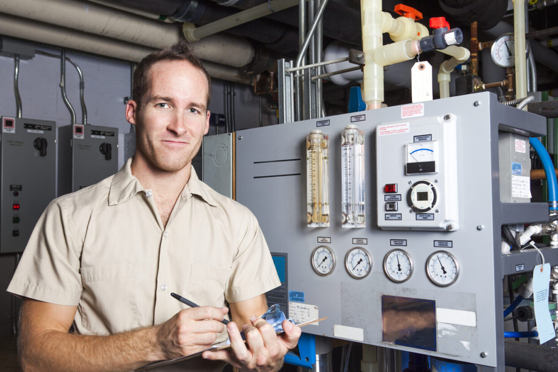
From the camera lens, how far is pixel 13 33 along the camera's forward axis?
319cm

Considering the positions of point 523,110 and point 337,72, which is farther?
point 337,72

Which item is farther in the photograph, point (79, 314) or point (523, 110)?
point (523, 110)

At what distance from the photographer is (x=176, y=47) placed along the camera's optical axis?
150 cm

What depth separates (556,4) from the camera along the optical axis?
4.03 m

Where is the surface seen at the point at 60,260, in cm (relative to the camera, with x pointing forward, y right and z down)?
(125, -53, 18)

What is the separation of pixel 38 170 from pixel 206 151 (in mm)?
1952

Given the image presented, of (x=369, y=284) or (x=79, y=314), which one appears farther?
(x=369, y=284)

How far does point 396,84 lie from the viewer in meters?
3.70

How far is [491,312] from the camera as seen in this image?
53.8 inches

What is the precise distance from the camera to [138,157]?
145cm

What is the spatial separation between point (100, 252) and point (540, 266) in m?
1.25

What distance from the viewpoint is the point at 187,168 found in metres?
1.50

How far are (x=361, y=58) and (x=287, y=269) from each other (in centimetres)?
78

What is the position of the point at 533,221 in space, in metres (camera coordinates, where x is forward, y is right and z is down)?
(1.56, 0.76, 0.11)

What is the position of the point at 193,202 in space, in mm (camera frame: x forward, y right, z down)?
(1478, -241, 48)

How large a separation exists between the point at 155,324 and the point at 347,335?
65cm

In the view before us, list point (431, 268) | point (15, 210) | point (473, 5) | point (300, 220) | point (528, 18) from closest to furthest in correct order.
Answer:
point (431, 268), point (300, 220), point (473, 5), point (15, 210), point (528, 18)

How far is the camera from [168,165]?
1.40 metres

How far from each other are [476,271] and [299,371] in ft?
2.87

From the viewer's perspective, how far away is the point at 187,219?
143 centimetres

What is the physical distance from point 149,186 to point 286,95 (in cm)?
83

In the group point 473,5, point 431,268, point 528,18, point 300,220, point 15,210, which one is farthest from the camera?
point 528,18
